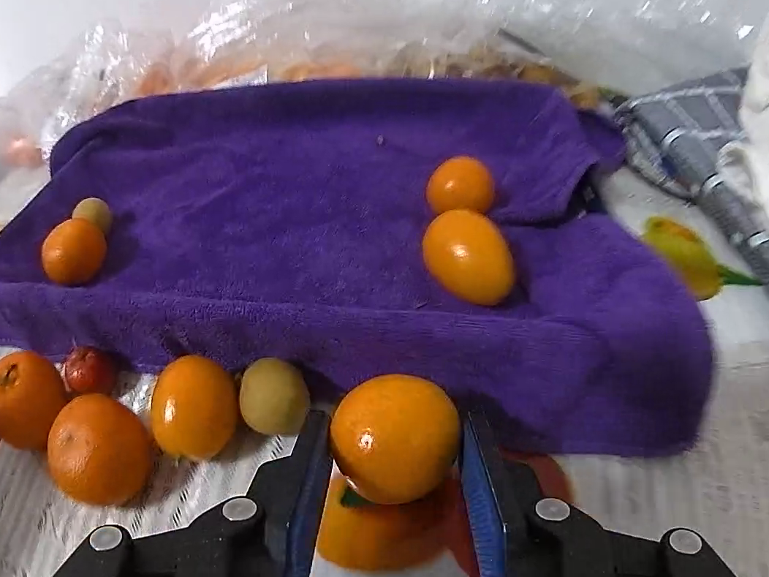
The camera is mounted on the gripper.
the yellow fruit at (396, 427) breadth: 3 centimetres.
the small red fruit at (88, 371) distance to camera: 15 centimetres.
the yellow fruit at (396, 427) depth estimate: 10 centimetres.
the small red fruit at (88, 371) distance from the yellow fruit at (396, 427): 13 centimetres.
